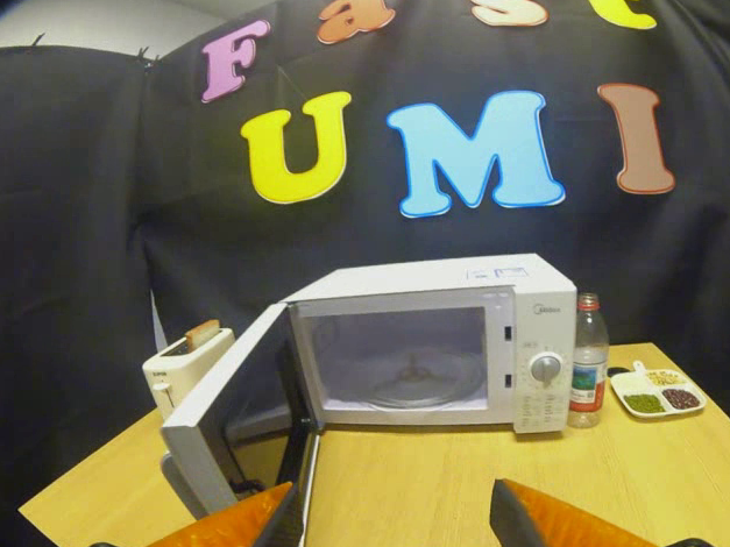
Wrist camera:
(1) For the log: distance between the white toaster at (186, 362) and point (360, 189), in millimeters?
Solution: Approximately 556mm.
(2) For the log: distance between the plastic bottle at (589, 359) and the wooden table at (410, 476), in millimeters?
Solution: Approximately 295mm.
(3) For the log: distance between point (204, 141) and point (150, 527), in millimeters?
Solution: Approximately 1080mm.
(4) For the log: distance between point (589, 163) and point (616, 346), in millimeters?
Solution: Approximately 451mm.
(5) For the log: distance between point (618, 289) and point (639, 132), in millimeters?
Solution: Approximately 405mm.
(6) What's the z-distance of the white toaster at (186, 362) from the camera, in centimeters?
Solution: Approximately 60.0cm.
